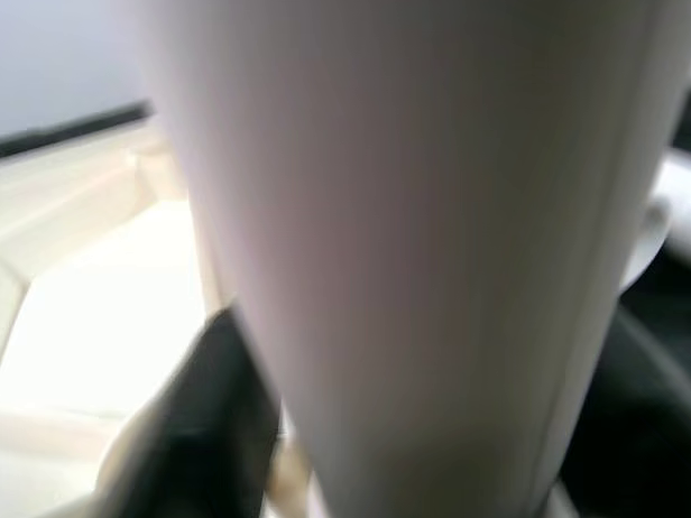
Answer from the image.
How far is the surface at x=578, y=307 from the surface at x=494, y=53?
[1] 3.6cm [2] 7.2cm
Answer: [1]
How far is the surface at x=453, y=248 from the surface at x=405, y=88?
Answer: 1.9cm
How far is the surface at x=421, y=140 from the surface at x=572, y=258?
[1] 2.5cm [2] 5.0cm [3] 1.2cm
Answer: [1]
